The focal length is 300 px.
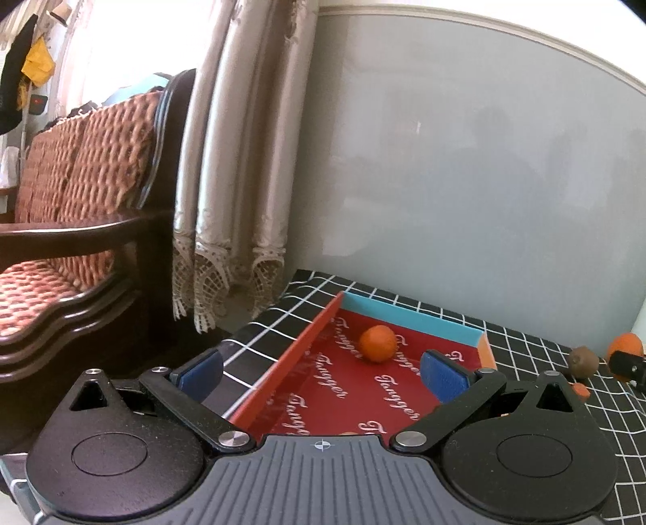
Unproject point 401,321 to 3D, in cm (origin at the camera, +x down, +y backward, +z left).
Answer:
(4.5, -31.6, -8.3)

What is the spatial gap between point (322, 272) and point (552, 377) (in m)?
0.52

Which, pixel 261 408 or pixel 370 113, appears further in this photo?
pixel 370 113

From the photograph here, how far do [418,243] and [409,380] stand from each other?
0.28 metres

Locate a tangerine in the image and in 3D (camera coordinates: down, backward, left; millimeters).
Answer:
(378, 343), at (64, -294, -54)

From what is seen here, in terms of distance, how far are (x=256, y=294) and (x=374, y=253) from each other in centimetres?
23.3

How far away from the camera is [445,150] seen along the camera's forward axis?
0.44m

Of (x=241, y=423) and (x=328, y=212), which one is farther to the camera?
(x=328, y=212)

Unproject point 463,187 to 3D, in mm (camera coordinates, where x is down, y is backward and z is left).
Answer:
(-152, -446, -230)

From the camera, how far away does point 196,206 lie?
0.47 metres

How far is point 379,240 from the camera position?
527 millimetres

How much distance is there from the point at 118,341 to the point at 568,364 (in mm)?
807

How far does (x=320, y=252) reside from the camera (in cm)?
57.7

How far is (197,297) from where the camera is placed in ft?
1.66

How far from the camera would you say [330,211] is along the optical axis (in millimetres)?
548

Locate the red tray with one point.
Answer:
[363, 404]

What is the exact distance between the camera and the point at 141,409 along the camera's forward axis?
7.8cm

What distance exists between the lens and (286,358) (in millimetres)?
209

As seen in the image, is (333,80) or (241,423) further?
(333,80)
